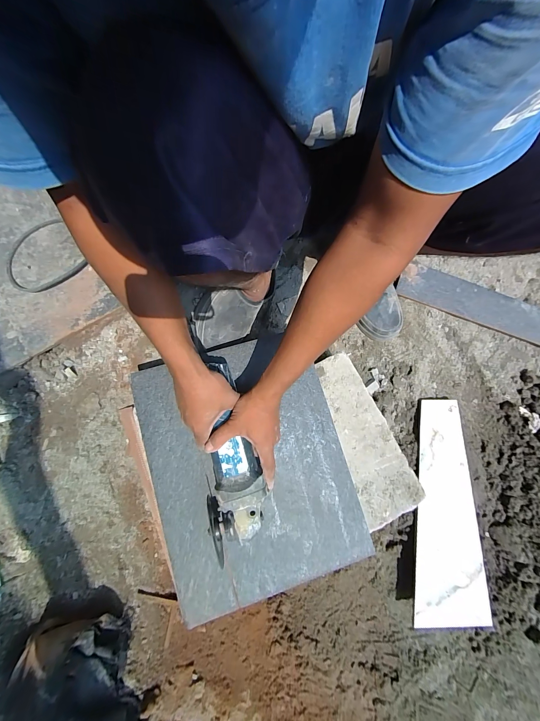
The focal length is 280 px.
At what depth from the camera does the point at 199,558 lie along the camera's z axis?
0.441 metres

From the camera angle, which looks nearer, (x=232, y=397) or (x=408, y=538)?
(x=232, y=397)

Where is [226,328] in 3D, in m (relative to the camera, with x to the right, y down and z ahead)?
(-0.085, -0.064, 0.554)

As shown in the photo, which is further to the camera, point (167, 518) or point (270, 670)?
point (270, 670)

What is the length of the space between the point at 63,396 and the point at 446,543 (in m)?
0.781

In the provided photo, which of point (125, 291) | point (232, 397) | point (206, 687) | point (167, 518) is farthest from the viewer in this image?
point (206, 687)

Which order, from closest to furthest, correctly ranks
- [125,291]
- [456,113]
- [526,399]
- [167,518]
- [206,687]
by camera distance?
[456,113], [125,291], [167,518], [206,687], [526,399]

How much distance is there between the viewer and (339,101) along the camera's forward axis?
0.195m

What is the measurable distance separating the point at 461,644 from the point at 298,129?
2.830 ft

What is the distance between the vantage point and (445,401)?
59.9cm

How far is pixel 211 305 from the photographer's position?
553 mm

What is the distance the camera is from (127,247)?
302 mm

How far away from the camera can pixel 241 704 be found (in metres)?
0.486

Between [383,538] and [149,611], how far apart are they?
1.488 ft

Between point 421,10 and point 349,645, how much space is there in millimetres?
819

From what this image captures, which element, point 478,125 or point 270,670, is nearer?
point 478,125

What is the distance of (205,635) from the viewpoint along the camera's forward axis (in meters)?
0.504

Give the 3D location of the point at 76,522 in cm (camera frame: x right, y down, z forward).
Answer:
(-33.8, 28.3, 49.2)

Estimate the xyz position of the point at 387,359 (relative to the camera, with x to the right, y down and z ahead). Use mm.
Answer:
(259, -3, 622)

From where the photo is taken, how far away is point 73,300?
1.747ft

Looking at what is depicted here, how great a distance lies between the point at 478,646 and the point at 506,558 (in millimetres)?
171

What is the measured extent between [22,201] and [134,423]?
51.6 centimetres

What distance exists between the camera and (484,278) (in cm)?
65.5
